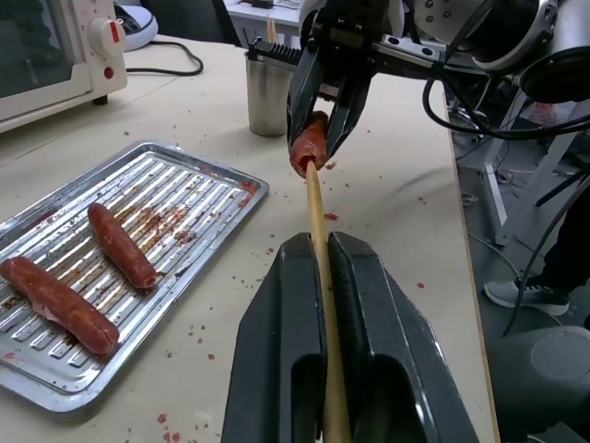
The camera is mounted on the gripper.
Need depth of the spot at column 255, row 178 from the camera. 0.335m
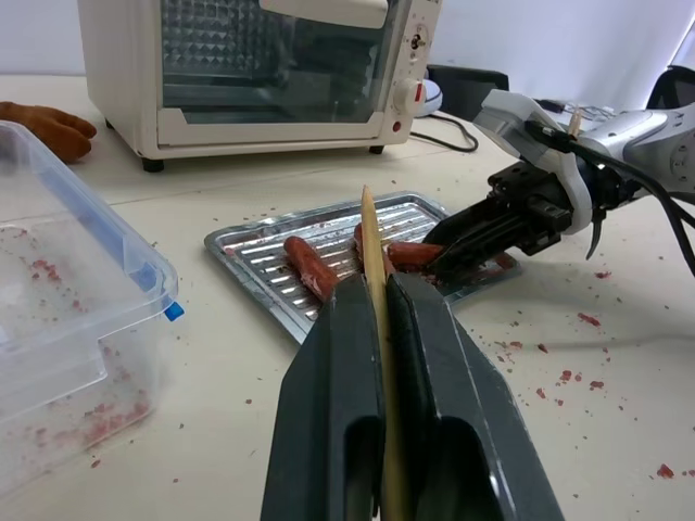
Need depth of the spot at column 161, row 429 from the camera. 0.173m
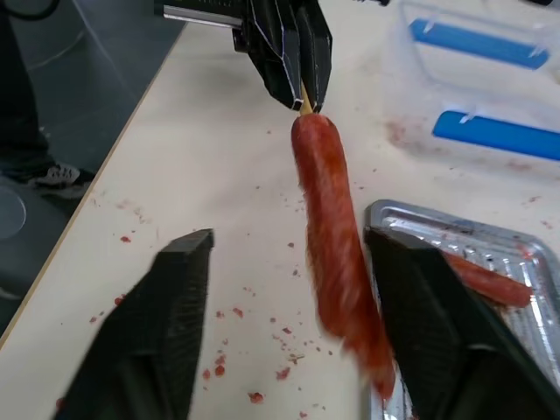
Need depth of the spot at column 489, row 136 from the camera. 0.258m
